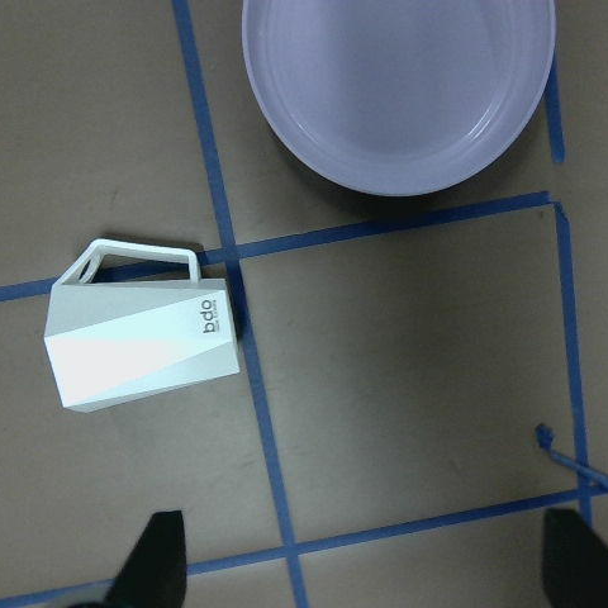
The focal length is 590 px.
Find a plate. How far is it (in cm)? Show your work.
Location: (395, 95)
Edges: (256, 97), (540, 97)
Size in pixels = 540 - 256 = 284 px
Real size ≈ 18.3 cm
Distance = focal length · real size / size in pixels = 590 · 18.3 / 284 = 38.0 cm
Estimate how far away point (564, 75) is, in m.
0.403
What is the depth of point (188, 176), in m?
0.397
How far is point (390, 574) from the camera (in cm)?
47.3
